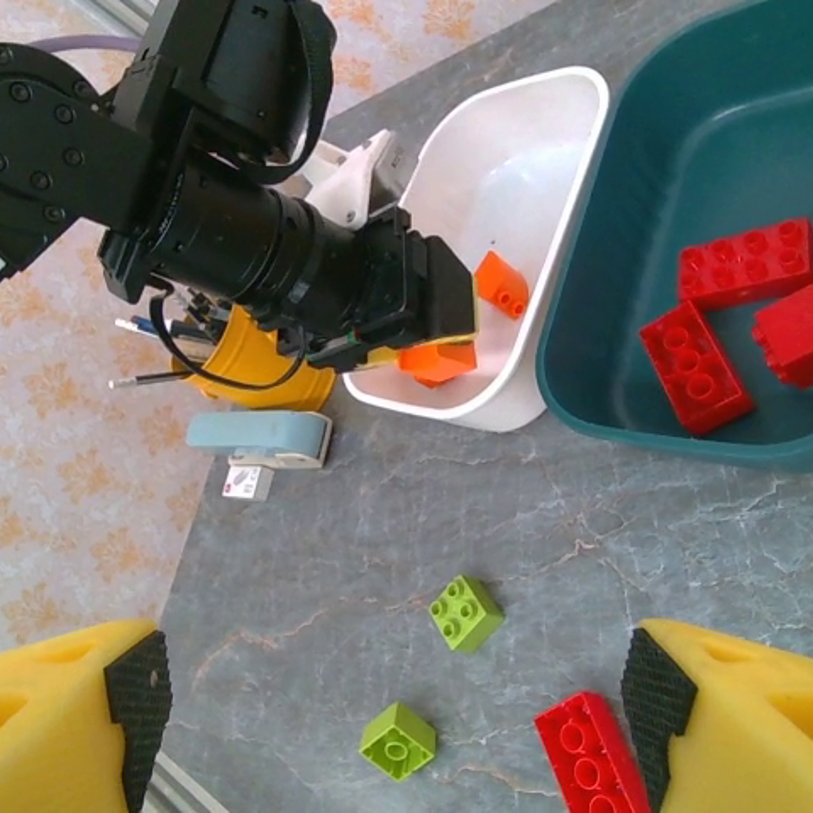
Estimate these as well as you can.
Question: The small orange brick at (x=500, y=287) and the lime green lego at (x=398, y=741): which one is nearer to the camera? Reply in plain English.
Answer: Looking at the small orange brick at (x=500, y=287) and the lime green lego at (x=398, y=741), what sits nearer the lens is the lime green lego.

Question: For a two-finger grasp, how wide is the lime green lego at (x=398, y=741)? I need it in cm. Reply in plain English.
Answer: Edge to edge, the lime green lego at (x=398, y=741) spans 3.8 centimeters.

